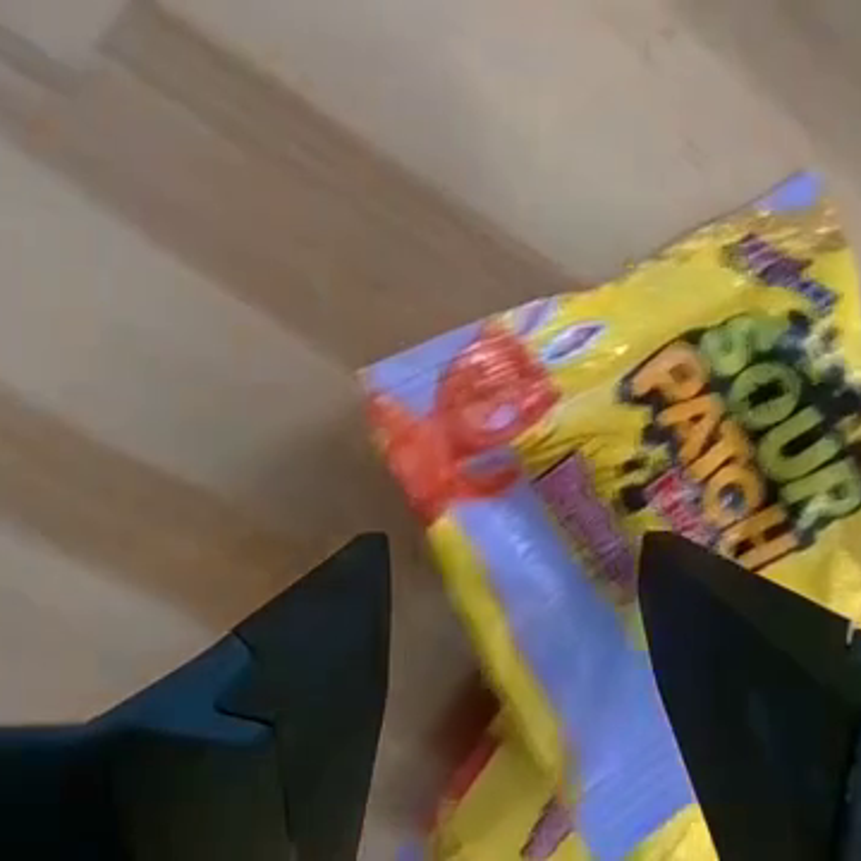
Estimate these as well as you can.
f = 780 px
How far do I shift left or right to line up with the yellow packet at column 756, row 467 (inches)?

About 1.3 in right.

Along the line the hand is pointing, how far ahead of the fingertips does the yellow packet at column 756, row 467 lie (inches)?

0.3 in forward.

In the end effector's frame, what's the up/down move from the current aim to the yellow packet at column 756, row 467 (inches)?

Shift 0.5 in up to line up.

